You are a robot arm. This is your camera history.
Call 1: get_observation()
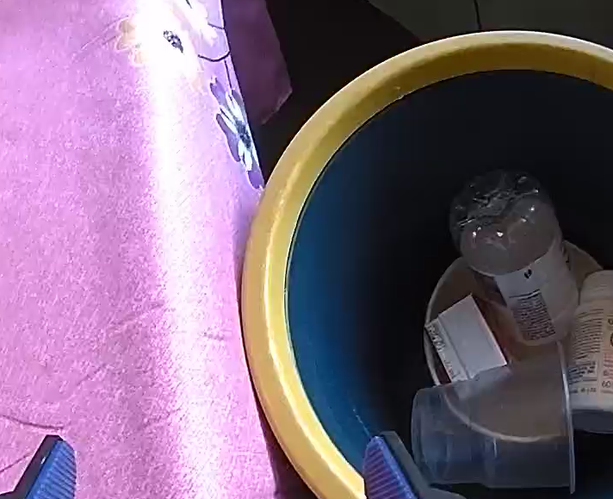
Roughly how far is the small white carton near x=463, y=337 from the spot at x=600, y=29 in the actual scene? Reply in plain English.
My estimate is 16.8 inches.
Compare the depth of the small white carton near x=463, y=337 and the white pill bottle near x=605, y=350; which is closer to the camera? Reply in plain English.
It's the white pill bottle.
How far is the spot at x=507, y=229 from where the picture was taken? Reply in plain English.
The spot at x=507, y=229 sits about 10.4 inches away.
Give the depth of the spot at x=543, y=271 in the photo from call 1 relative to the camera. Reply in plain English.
Maybe 10.5 inches.
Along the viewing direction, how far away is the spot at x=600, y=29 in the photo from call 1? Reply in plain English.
I'd say 19.3 inches.
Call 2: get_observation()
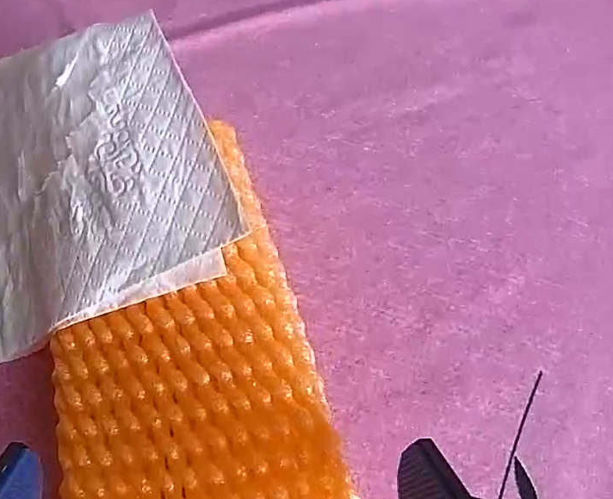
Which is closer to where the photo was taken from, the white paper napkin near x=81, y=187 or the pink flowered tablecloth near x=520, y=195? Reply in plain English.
It looks like the white paper napkin is nearer.
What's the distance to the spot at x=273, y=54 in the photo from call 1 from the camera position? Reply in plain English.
Close to 22.0 inches.
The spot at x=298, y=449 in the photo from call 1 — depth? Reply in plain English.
About 7.0 inches.
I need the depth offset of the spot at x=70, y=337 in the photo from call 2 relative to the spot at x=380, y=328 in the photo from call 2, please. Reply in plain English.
My estimate is -1.4 inches.
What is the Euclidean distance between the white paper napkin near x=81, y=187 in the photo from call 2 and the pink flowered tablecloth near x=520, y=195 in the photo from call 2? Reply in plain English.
The distance is about 6.4 inches.
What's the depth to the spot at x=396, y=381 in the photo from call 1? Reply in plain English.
Its depth is about 12.3 inches.
